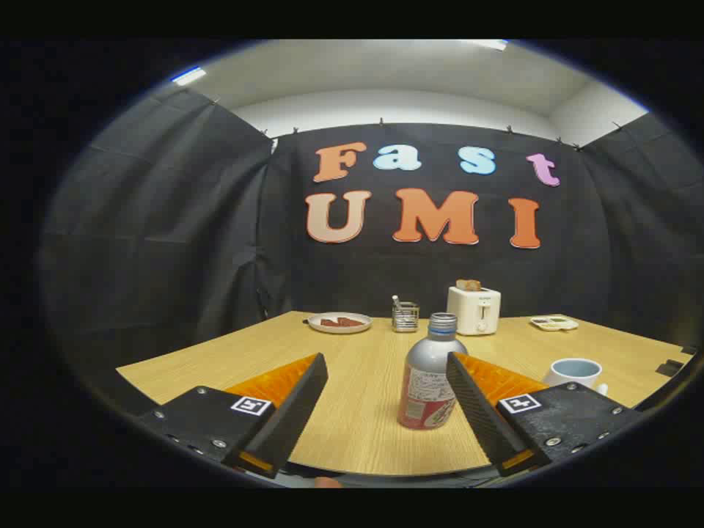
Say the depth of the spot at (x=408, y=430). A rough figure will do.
8 inches

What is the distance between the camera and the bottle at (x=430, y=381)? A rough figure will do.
7 inches

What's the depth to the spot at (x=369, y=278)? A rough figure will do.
34 inches

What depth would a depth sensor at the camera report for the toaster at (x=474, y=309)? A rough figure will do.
22 inches

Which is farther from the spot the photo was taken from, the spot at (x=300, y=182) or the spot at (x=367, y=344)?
the spot at (x=300, y=182)

